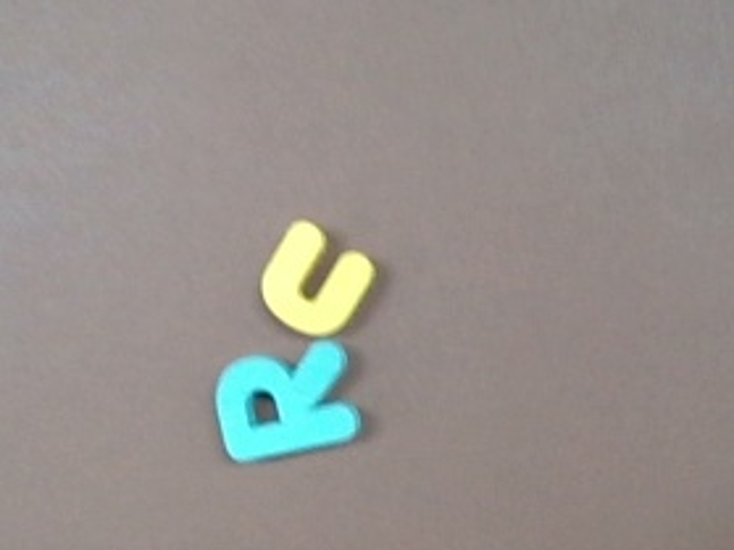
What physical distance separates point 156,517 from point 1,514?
42 millimetres

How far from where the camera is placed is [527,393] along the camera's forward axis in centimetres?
25.6

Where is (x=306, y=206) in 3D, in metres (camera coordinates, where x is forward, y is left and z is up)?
(0.265, 0.015, 0.017)

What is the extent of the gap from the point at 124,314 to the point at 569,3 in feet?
0.450

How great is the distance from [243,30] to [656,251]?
11.8cm

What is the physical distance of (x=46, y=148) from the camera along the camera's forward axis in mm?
273

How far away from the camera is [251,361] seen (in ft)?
0.847

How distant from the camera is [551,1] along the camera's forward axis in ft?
0.849

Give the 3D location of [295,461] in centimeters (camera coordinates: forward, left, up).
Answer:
(26.3, 1.8, -4.9)

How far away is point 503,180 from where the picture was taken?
259mm

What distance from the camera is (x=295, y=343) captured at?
0.867 feet

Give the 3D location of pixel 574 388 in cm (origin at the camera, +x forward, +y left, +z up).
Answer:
(25.5, -5.3, -2.9)

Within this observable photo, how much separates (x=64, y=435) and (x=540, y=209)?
13.7cm

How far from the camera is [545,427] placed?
25.6cm

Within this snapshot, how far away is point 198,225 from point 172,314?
0.024 metres

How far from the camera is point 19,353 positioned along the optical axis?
0.894ft

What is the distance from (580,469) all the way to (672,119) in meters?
0.090

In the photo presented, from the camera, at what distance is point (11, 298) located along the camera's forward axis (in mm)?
273
